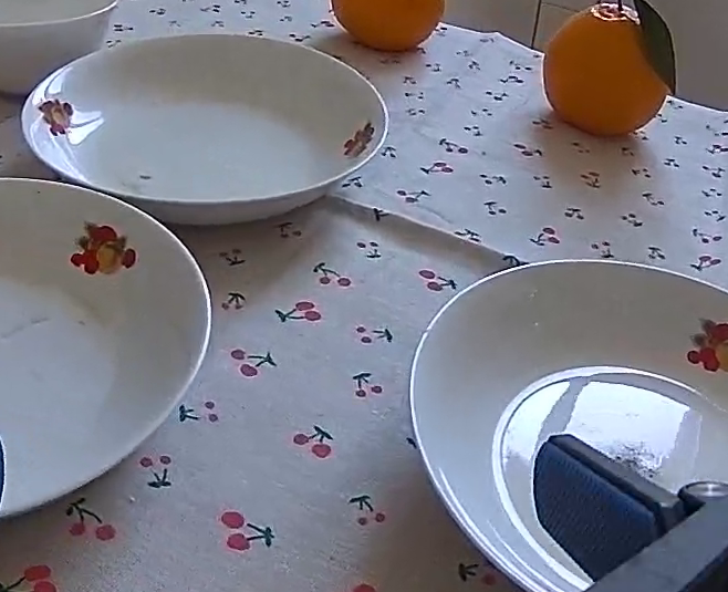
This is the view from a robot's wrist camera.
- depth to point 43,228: 325 millimetres
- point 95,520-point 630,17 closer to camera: Point 95,520
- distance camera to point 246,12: 607 millimetres
